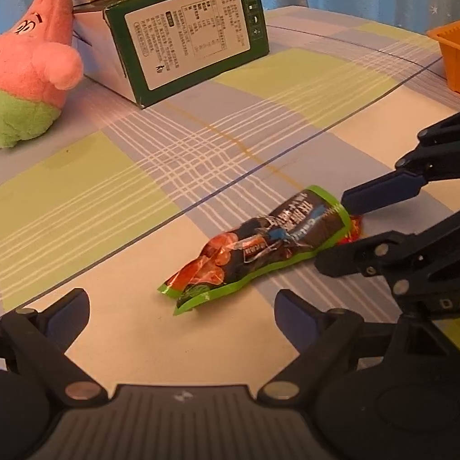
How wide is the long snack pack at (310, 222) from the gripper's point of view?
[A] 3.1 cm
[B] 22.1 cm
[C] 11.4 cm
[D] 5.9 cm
A

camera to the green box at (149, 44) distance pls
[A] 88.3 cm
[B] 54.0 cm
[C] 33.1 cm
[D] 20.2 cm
C

